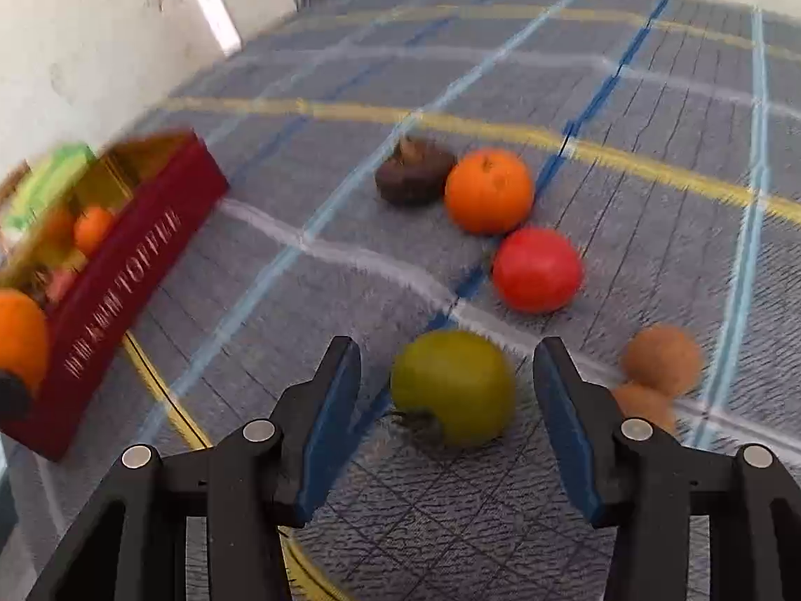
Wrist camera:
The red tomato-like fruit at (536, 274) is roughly 3.2 centimeters across.
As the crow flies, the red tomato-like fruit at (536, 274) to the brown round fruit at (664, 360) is 5.2 centimeters.
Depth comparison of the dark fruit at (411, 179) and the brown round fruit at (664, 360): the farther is the dark fruit.
